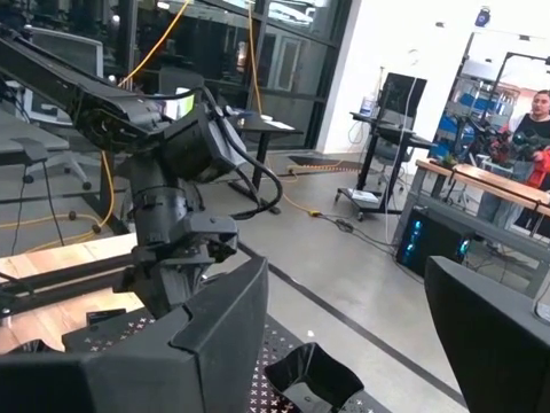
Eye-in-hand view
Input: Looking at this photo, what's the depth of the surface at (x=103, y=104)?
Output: Approximately 0.40 m
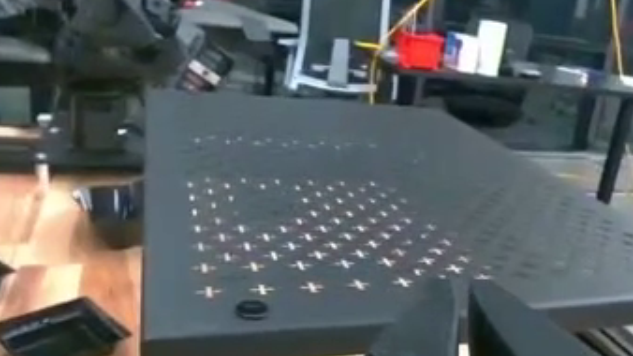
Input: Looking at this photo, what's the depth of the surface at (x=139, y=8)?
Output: Approximately 0.53 m
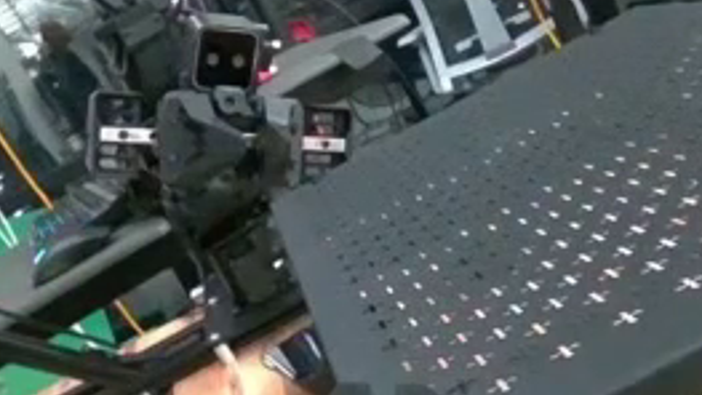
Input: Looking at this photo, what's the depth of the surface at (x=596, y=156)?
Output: Approximately 0.30 m
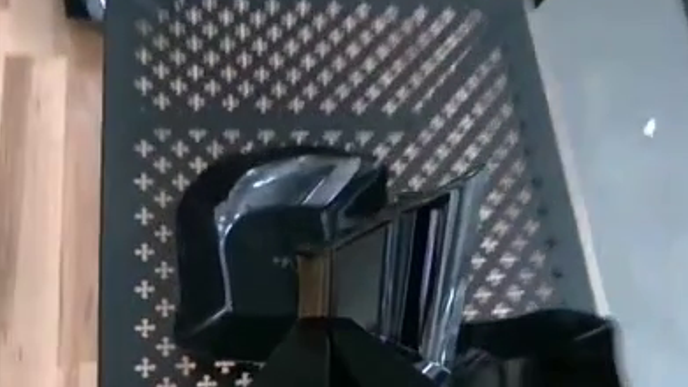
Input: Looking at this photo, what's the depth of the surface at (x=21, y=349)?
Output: Approximately 0.34 m
